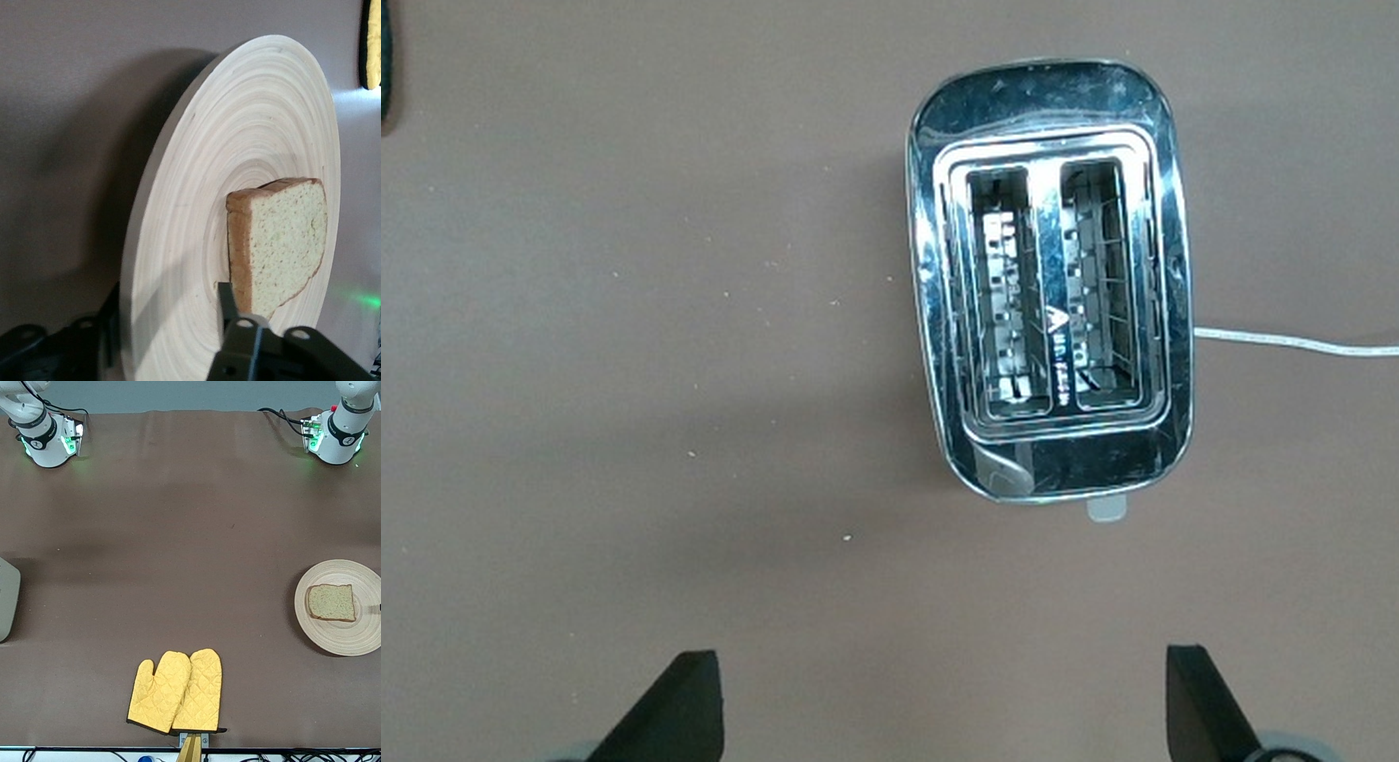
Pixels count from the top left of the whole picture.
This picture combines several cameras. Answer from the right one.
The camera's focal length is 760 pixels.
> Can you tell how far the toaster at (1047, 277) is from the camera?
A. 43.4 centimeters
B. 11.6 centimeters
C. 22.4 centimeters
A. 43.4 centimeters
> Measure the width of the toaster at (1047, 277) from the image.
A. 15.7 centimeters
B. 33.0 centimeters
A. 15.7 centimeters
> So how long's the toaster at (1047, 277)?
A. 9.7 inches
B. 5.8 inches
A. 9.7 inches
